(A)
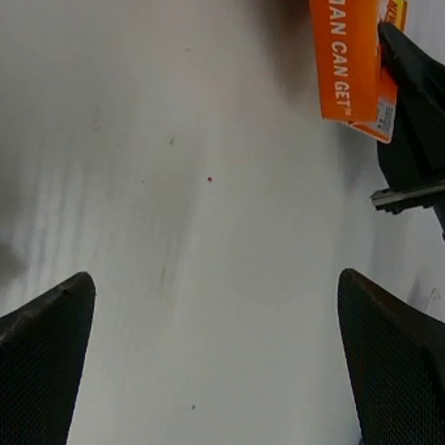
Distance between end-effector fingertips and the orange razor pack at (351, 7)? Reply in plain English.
The separation between the fingertips and the orange razor pack at (351, 7) measures 11.7 cm.
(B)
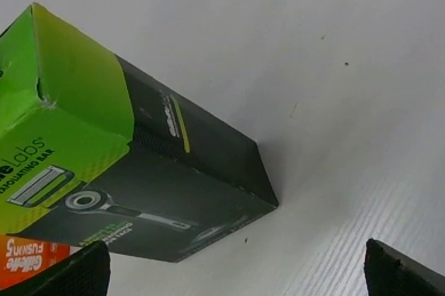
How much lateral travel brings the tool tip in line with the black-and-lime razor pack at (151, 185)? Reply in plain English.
Seen from the wrist camera, the black-and-lime razor pack at (151, 185) is offset from the fingertips by 4.3 cm to the left.
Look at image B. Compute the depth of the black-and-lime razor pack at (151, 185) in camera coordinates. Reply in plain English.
The distance between the lens and the black-and-lime razor pack at (151, 185) is 23.0 cm.
